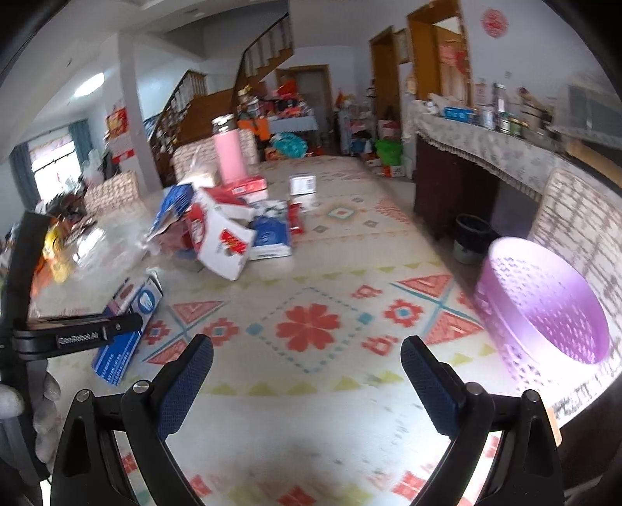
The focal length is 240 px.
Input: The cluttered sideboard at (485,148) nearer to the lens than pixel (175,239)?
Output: No
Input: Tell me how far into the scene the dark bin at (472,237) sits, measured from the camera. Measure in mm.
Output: About 1168 mm
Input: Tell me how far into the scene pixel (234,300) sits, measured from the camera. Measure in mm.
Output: About 239 mm
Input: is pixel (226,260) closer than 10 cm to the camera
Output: No
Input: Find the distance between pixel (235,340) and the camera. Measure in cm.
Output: About 19.8 cm
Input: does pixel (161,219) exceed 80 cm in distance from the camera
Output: No
